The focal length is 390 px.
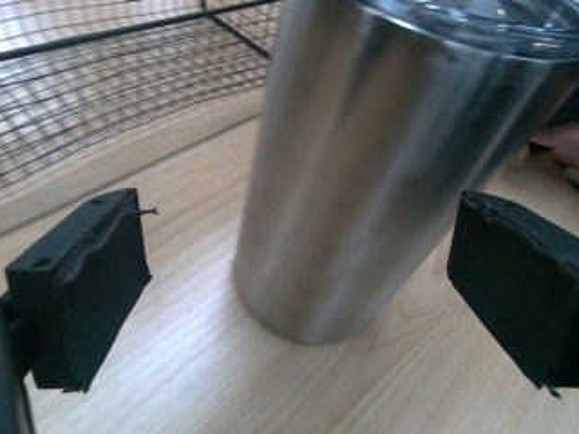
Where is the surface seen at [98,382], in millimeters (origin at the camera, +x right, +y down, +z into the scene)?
(-85, 74, 171)

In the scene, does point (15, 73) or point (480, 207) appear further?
point (15, 73)

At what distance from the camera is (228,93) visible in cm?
32.3

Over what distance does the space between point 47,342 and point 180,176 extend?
198 mm

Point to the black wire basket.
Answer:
(26,100)

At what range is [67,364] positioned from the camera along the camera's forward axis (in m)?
0.069

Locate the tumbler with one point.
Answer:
(379,163)

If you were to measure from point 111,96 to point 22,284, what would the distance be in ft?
0.878

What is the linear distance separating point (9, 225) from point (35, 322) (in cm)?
18.2

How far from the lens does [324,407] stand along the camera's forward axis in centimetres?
18.4

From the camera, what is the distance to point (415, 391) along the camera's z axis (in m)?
0.198

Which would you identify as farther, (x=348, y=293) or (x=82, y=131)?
(x=82, y=131)

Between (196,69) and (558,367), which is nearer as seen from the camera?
(558,367)

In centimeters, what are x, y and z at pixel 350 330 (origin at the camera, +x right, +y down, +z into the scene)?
(3.0, 5.6, 19.6)

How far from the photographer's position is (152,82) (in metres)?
0.314

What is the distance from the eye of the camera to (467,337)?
223 mm

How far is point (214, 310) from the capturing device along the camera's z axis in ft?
0.667

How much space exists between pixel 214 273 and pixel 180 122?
13.2cm

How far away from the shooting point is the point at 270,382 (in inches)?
7.33
